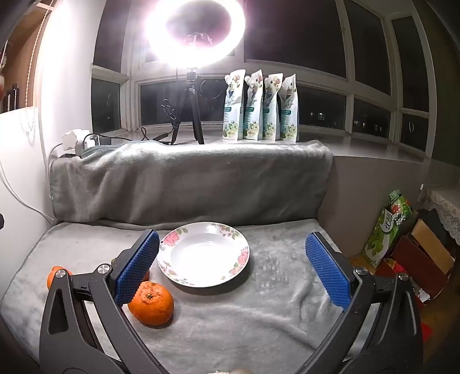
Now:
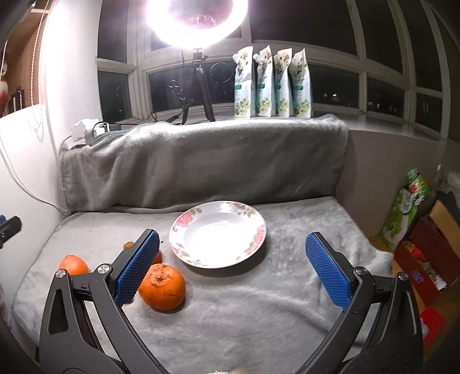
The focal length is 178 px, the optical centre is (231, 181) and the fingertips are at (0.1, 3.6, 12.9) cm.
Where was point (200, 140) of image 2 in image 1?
[189, 163]
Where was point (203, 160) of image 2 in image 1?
[191, 182]
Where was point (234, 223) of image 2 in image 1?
[219, 244]
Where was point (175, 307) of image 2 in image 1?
[164, 323]
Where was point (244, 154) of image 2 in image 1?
[231, 178]
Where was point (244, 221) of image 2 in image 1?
[229, 243]
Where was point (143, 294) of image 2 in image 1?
[134, 310]
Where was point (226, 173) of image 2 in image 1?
[213, 196]
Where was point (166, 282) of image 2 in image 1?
[156, 300]
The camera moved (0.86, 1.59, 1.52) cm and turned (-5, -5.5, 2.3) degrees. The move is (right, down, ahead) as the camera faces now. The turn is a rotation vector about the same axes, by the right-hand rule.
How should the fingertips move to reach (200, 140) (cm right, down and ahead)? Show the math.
In image 1: (189, 163)
Lens distortion: small
Without the rotation = (189, 163) rotated by (5, 5.5, -2.3) degrees = (205, 149)
Disparity in y = 149 - 140 = 9 px, too small to triangulate
Depth: about 35.8 cm
Right of the camera: about -6.4 cm
Down from the camera: about -8.6 cm
Offset = (right, down, depth) - fingertips = (-6.4, -8.6, 35.8) - (0.1, 3.6, 12.9) = (-6.5, -12.2, 22.9) cm
Between the fingers? no
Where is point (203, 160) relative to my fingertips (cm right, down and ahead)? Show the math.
In image 1: (191, 182)
Lens distortion: small
Without the rotation = (191, 182) rotated by (5, 5.5, -2.3) degrees = (208, 168)
Disparity in y = 168 - 160 = 8 px, too small to triangulate
Depth: about 37.3 cm
Right of the camera: about -5.9 cm
Down from the camera: about -4.6 cm
Offset = (right, down, depth) - fingertips = (-5.9, -4.6, 37.3) - (0.1, 3.6, 12.9) = (-6.0, -8.2, 24.4) cm
Between the fingers? no
